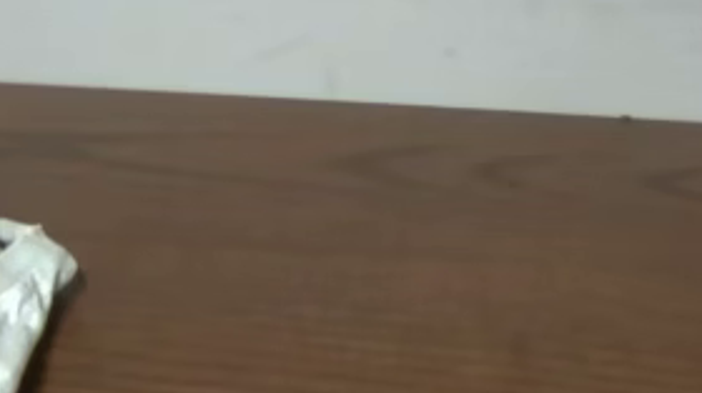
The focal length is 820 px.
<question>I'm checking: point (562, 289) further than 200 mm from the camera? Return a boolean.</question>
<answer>True</answer>
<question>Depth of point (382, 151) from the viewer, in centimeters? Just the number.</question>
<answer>55.0</answer>
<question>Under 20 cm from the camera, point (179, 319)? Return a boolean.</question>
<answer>False</answer>
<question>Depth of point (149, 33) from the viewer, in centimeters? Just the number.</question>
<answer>61.2</answer>
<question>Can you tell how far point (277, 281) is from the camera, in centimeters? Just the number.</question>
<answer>42.0</answer>
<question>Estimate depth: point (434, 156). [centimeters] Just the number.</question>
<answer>54.4</answer>
